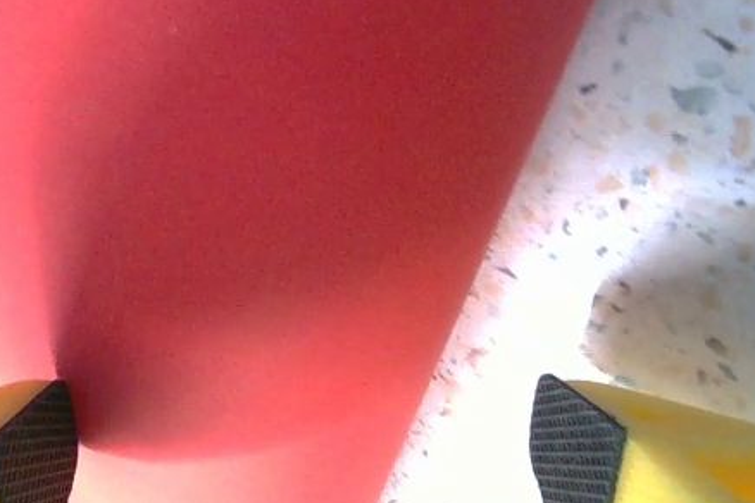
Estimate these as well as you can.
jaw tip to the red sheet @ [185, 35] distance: 5.4 cm
